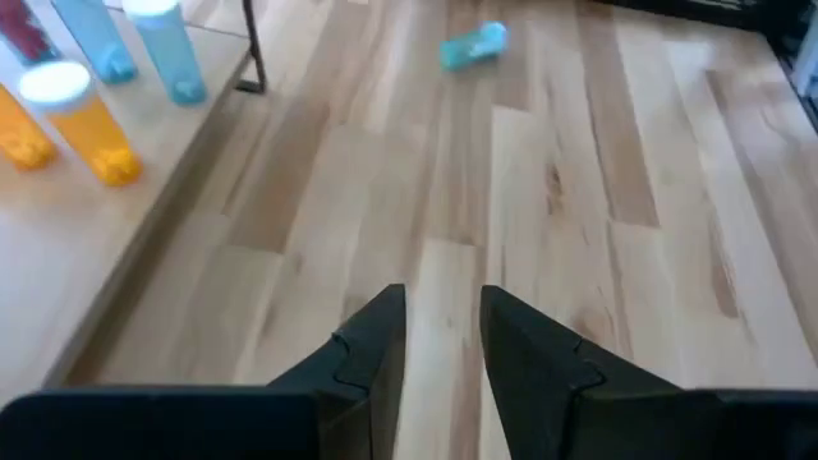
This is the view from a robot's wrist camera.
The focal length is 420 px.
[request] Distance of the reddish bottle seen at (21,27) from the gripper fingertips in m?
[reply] about 0.308 m
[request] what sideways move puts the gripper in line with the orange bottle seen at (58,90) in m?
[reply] 0.162 m to the left
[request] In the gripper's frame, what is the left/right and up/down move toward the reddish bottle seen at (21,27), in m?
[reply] 0.241 m to the left, 0.087 m up
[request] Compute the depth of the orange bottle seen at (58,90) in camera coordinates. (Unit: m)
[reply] about 0.175 m
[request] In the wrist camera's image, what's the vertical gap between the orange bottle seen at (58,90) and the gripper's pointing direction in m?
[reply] 0.053 m up
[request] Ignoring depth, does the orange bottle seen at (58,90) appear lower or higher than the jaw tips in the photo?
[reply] higher
